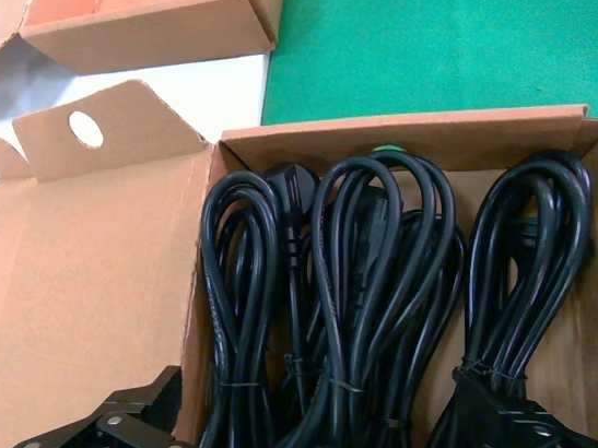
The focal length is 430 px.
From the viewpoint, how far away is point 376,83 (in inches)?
10.13

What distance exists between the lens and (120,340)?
0.732 ft

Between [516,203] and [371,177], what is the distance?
0.069 metres

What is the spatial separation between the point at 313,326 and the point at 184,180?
104 millimetres

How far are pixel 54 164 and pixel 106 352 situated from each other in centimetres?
12.3

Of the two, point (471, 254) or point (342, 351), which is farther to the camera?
point (471, 254)

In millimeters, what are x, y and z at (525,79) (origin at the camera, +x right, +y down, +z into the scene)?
(125, -80, 233)

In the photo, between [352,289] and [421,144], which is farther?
[421,144]

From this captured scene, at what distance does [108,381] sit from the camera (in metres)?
0.219

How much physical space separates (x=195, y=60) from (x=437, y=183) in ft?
0.629

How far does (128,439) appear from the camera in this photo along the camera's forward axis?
10.1 centimetres

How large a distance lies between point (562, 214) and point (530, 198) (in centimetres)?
2.2

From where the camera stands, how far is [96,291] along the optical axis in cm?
23.8

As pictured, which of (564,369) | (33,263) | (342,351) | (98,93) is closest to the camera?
(342,351)

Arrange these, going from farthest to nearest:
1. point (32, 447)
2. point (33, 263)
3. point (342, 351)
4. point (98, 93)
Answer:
1. point (33, 263)
2. point (98, 93)
3. point (342, 351)
4. point (32, 447)

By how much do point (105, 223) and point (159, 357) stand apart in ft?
0.290

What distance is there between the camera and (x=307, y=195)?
215 mm

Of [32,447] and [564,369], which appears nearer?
[32,447]

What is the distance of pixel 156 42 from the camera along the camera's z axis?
0.273 m

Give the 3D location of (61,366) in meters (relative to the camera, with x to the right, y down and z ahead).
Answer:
(-0.130, 0.078, 0.234)

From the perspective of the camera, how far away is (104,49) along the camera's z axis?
0.932 feet

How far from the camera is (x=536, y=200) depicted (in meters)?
0.201

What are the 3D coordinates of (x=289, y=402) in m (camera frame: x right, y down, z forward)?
(-0.005, 0.088, 0.210)
